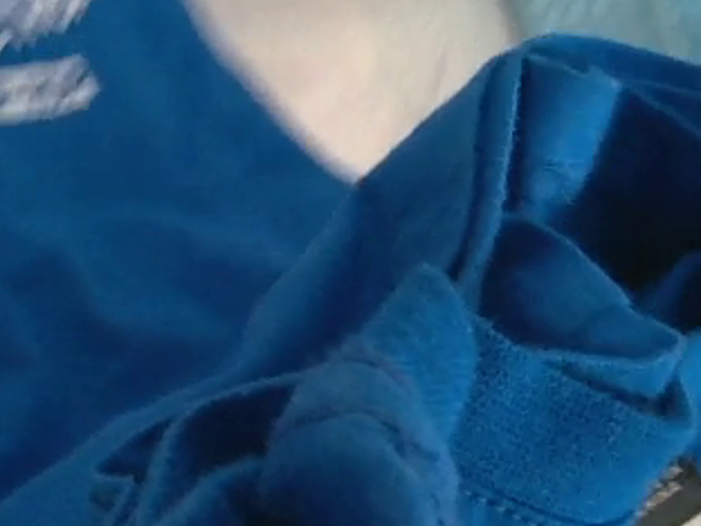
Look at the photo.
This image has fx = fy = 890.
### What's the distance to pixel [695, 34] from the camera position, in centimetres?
69.8 cm

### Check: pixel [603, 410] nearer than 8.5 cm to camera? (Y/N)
N

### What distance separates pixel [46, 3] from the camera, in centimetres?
27.7 cm

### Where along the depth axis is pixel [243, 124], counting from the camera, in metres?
0.330 m

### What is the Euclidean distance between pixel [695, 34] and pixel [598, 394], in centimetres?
65.5 cm

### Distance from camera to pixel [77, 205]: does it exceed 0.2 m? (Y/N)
Y

